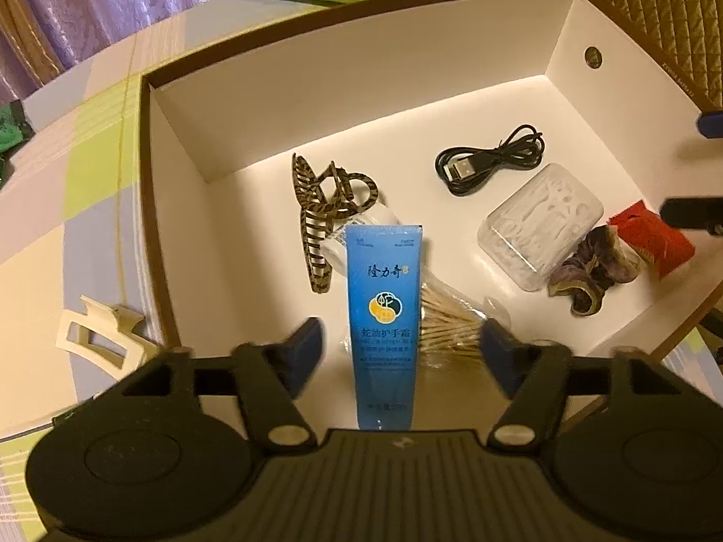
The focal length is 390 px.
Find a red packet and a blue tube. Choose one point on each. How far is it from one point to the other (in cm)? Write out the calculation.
Red packet: at (663, 246), depth ~ 24.0 cm
Blue tube: at (382, 254), depth ~ 22.5 cm
Gap in the image plane ~ 20.6 cm
Depth gap = 24.0 - 22.5 = 1.5 cm
Distance = sqrt(gap in the image plane**2 + depth gap**2) = sqrt(20.6**2 + 1.5**2) = 20.7 cm
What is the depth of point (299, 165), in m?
0.273
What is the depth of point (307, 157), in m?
0.290
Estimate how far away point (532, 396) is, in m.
0.072
